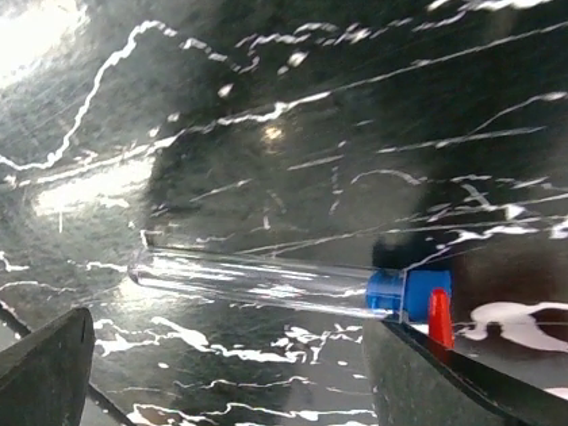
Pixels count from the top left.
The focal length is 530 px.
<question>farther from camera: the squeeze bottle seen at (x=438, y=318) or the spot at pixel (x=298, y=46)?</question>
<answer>The squeeze bottle seen at (x=438, y=318) is deeper.</answer>
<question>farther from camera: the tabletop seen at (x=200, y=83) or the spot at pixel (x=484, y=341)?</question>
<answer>The spot at pixel (x=484, y=341) is deeper.</answer>
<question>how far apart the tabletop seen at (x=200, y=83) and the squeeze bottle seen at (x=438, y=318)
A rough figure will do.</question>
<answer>About 7 cm.</answer>
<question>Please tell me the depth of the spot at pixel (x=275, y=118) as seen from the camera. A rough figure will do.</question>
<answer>Looks like 11 cm.</answer>
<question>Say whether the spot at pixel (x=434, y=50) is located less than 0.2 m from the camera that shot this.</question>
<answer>Yes.</answer>
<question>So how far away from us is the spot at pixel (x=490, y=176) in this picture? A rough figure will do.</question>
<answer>It's roughly 11 cm from the lens.</answer>
